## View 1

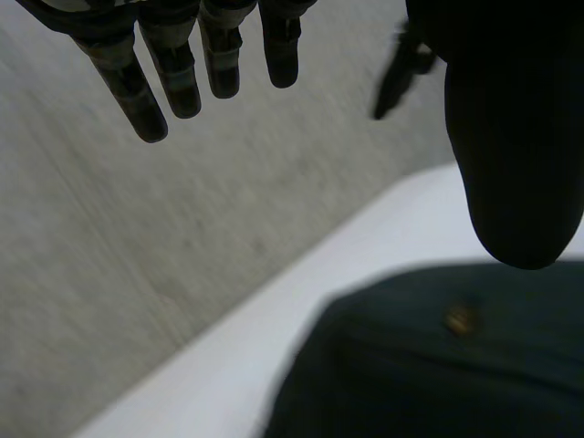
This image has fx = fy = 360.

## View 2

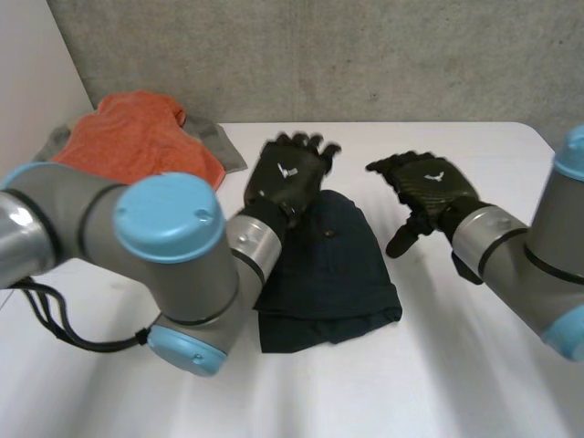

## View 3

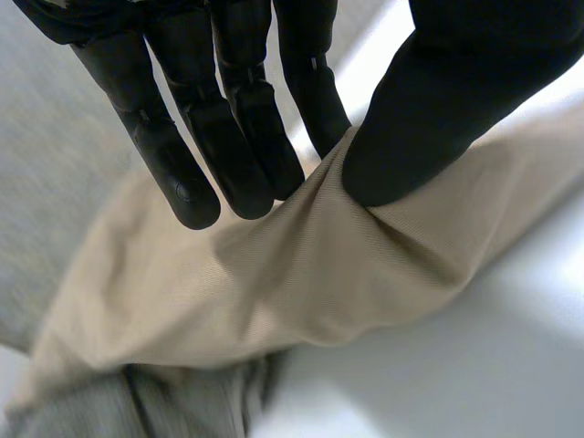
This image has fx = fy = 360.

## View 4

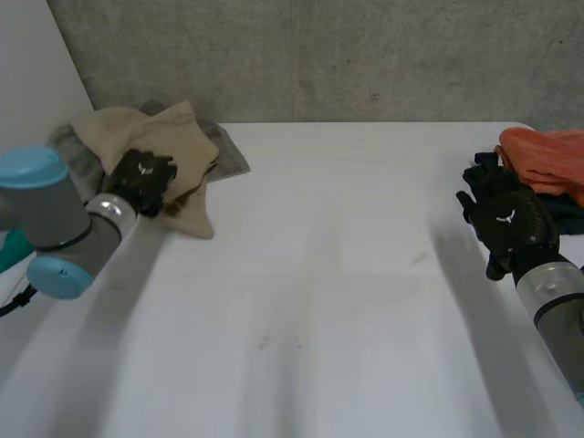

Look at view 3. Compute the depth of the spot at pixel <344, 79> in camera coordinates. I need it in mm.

Close to 537 millimetres.

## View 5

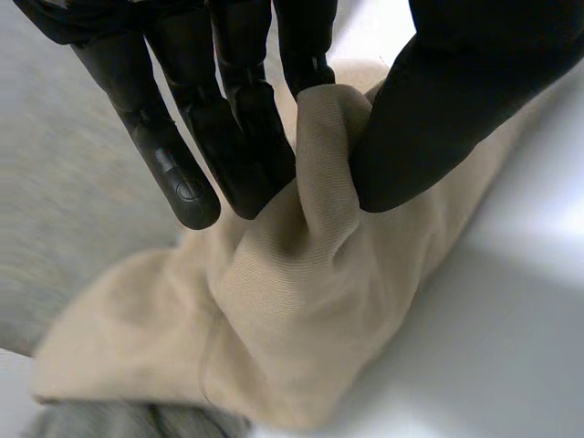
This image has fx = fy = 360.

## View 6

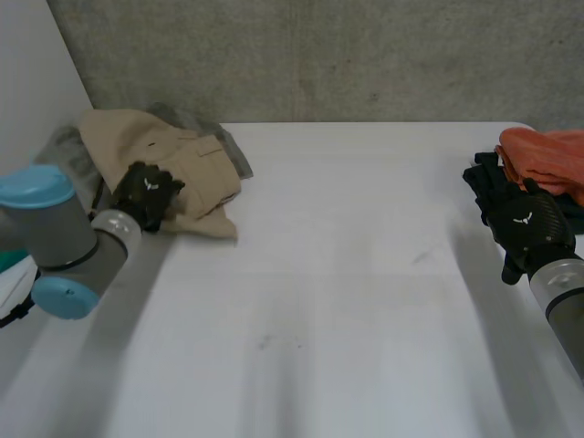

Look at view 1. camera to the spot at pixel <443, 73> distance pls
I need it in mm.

That's 1046 millimetres.

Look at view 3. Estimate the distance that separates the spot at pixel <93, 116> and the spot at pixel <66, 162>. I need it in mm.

Best guess: 70 millimetres.

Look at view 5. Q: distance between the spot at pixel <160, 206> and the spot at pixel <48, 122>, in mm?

It's about 178 millimetres.

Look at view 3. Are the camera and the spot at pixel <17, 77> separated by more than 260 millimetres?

Yes.

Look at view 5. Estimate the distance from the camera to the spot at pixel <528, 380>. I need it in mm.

Roughly 150 millimetres.

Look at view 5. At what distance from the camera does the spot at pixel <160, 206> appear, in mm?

Maybe 535 millimetres.

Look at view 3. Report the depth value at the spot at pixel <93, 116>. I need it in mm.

Close to 469 millimetres.

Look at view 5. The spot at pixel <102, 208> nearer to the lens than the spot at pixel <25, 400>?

No.

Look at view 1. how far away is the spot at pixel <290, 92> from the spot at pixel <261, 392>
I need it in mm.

It comes to 612 millimetres.

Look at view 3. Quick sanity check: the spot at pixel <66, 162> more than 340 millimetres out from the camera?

Yes.

